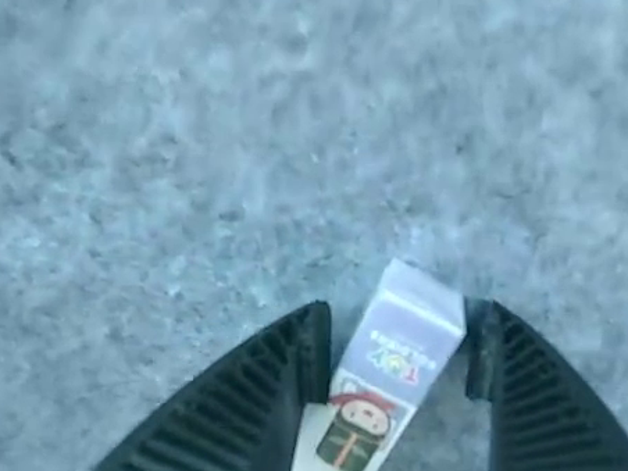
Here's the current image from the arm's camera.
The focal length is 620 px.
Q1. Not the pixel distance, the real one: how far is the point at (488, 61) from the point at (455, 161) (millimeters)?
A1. 18 millimeters

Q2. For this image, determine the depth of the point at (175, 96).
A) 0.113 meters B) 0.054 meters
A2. A)

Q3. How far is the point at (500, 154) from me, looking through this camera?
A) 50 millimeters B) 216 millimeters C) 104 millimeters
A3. C)

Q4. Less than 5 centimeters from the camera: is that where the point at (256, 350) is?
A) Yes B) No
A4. B)

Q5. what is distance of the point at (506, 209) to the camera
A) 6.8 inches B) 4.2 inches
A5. B)

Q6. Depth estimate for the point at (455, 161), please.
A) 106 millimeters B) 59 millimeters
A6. A)

